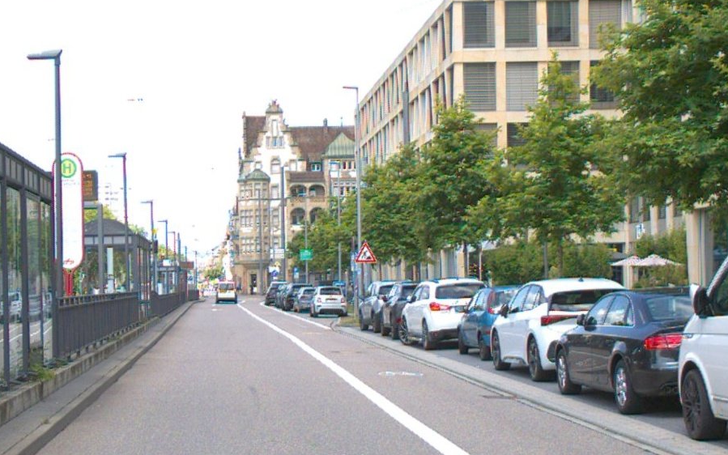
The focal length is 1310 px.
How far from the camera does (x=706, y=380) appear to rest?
1311 cm

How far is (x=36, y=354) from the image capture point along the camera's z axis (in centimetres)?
1563

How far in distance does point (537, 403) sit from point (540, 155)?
60.2ft

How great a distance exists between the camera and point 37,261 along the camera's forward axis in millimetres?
16549

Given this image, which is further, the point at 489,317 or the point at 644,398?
the point at 489,317

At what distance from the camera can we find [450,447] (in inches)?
504

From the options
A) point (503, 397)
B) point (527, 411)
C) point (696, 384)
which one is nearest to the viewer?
point (696, 384)

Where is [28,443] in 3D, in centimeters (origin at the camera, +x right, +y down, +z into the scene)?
(-303, 186, 1155)

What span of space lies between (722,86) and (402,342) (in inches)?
513

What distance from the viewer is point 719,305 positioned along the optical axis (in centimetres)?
1312

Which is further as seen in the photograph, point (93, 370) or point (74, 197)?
point (74, 197)

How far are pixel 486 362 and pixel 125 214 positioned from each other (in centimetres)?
1407

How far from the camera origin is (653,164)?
23.0 meters

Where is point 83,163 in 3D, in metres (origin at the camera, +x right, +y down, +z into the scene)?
(-4.98, -1.09, 23.01)

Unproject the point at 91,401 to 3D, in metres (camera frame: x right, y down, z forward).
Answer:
(-3.47, 2.11, 16.43)

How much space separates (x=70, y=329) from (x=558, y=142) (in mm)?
19716

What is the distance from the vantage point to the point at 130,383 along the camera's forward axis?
20.3m

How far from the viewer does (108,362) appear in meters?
23.5

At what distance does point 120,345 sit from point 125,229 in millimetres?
10497

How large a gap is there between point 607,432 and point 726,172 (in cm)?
1013

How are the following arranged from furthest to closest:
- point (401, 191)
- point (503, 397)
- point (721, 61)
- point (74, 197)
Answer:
point (401, 191) > point (721, 61) > point (74, 197) > point (503, 397)

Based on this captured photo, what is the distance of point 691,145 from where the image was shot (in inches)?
899

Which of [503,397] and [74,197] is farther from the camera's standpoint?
[74,197]
